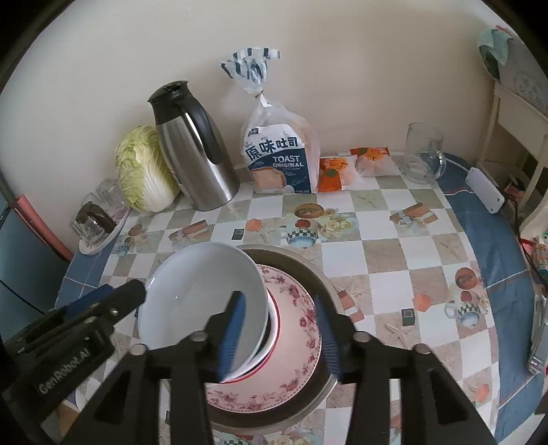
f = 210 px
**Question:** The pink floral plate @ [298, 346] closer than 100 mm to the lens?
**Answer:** no

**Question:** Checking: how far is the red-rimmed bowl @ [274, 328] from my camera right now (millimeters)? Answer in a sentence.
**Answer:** The distance from the camera to the red-rimmed bowl @ [274, 328] is 145 mm.

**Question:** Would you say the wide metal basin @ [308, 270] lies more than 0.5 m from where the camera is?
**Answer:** no

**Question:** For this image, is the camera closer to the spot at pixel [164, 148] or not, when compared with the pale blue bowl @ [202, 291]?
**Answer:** no

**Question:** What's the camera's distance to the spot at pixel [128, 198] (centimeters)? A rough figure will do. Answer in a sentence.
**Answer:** Measured from the camera, the spot at pixel [128, 198] is 38 cm away.

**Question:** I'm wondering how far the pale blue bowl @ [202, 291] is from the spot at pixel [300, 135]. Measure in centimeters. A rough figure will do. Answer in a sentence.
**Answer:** The 3D distance between the spot at pixel [300, 135] and the pale blue bowl @ [202, 291] comes to 28 cm.

